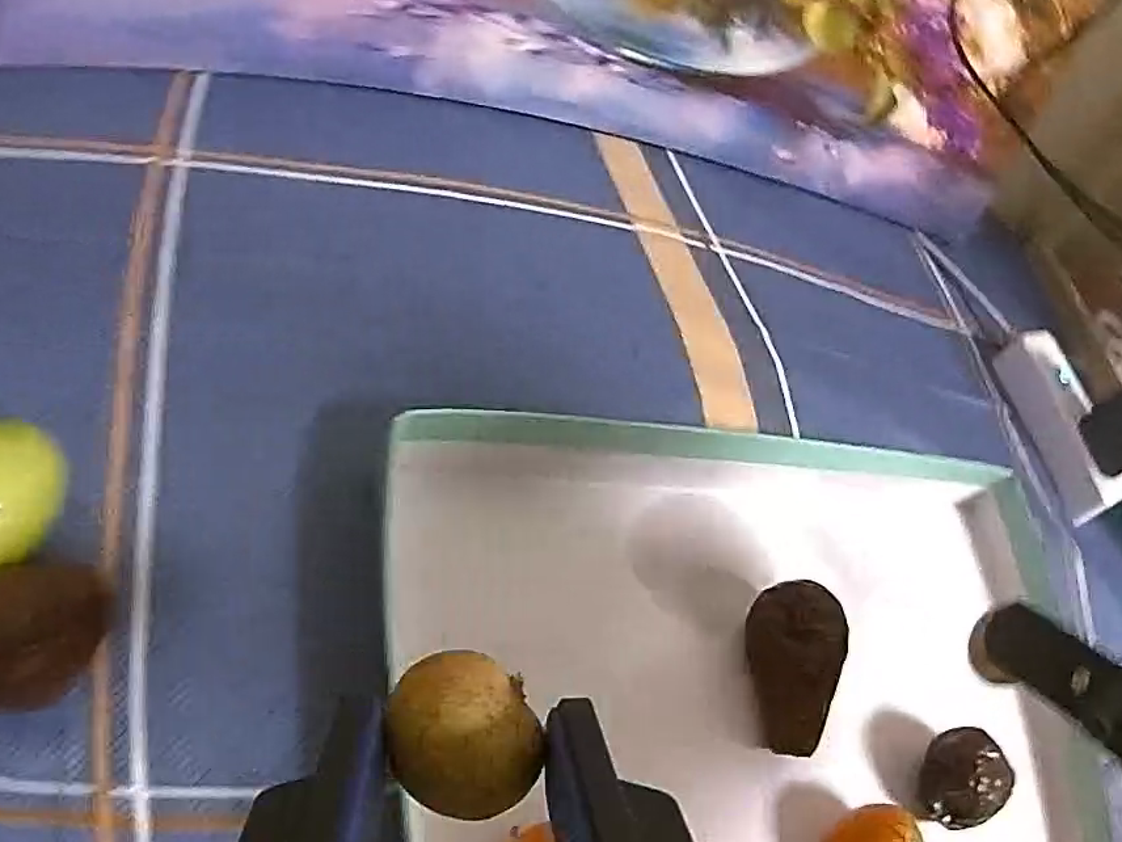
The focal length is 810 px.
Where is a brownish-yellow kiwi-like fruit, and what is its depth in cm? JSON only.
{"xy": [459, 728], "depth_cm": 11.7}
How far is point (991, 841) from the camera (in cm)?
24.7
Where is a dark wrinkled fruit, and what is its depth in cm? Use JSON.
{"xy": [962, 787], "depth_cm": 22.2}
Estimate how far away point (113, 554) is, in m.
0.20
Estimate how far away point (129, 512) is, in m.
0.21
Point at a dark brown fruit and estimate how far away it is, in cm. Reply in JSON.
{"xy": [794, 622], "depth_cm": 23.1}
